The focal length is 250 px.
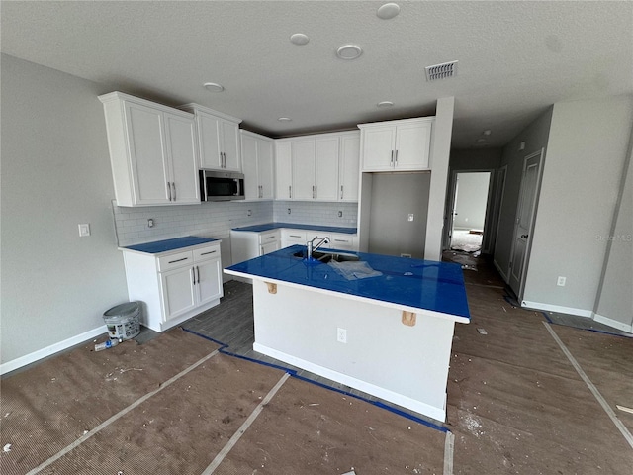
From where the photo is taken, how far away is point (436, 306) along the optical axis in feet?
4.83

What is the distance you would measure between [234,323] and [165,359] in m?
0.79

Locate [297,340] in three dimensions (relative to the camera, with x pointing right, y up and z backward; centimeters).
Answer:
(-17, -92, -226)

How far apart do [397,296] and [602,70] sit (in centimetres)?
278

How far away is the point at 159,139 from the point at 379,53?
7.98 feet

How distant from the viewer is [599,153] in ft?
9.63

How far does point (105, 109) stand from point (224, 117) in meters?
1.33

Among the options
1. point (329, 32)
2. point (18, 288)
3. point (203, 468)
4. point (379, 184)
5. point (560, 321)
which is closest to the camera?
point (203, 468)

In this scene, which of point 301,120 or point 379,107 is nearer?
point 379,107

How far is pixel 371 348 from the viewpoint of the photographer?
196 centimetres

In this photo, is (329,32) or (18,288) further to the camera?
(18,288)

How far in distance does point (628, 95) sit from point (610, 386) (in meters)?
2.99

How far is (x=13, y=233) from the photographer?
2.17 metres

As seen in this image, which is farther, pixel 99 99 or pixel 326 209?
pixel 326 209

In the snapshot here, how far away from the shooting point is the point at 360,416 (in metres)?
1.79

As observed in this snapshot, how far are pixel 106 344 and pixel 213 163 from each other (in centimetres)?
240

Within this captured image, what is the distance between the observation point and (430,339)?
5.73ft

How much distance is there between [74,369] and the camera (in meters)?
2.24

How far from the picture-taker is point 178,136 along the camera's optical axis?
3.03m

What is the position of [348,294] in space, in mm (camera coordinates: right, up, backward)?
(209, -370, -1649)

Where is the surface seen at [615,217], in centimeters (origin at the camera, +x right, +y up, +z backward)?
(347, 24, -294)

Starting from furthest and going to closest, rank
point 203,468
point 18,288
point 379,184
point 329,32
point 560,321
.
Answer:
point 379,184
point 560,321
point 18,288
point 329,32
point 203,468

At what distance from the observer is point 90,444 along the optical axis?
158 cm
